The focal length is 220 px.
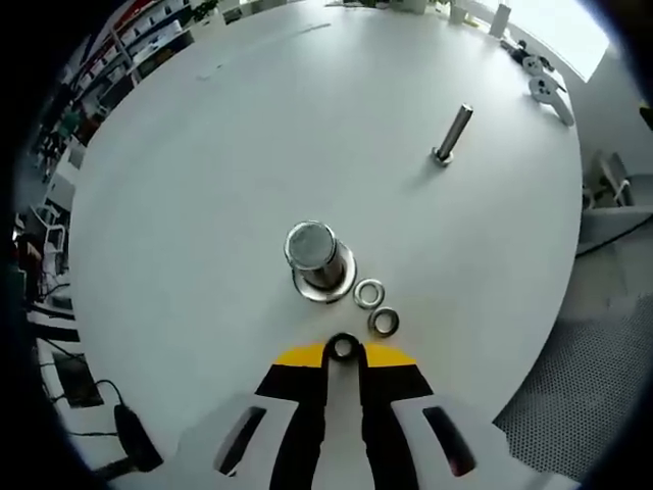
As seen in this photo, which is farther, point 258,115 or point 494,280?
point 258,115

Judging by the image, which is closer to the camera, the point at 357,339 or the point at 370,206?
the point at 357,339

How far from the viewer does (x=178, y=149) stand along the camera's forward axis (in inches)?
7.00

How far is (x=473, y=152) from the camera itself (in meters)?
0.163

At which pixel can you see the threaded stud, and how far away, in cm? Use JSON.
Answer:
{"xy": [312, 255], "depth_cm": 7.2}

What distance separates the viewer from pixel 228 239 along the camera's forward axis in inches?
5.75

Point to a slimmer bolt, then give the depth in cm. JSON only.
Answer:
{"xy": [453, 134], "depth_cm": 12.6}

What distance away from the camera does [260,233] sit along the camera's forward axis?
146mm

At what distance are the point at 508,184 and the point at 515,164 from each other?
3.9cm

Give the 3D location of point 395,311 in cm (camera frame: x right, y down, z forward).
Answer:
(3.5, 3.9, 12.9)

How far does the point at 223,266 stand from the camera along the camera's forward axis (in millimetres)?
140

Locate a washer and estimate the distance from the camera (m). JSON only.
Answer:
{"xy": [343, 348], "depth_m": 0.125}

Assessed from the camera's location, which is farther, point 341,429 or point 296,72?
point 296,72

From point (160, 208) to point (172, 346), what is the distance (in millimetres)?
131

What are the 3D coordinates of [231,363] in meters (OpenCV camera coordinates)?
(-0.077, 0.080, 0.122)

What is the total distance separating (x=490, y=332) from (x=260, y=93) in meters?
0.327

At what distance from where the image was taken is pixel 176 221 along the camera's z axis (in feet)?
0.500

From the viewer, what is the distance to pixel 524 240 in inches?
5.48

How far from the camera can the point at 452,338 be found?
0.123 meters

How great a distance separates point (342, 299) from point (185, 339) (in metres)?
0.129
